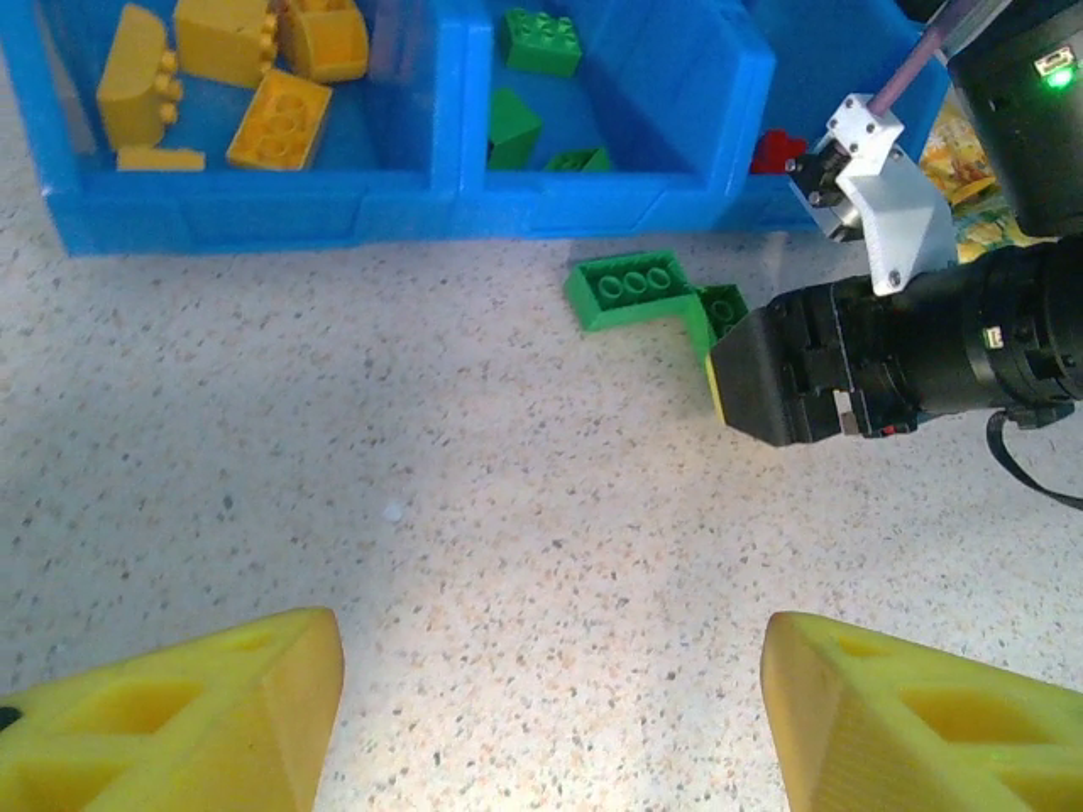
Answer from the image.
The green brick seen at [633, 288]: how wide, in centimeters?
around 3.8cm
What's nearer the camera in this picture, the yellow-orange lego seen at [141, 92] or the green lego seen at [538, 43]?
the yellow-orange lego
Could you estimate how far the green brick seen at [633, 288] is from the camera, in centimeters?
around 35.5cm
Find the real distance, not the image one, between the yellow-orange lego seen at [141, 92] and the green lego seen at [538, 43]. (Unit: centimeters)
around 23.7cm
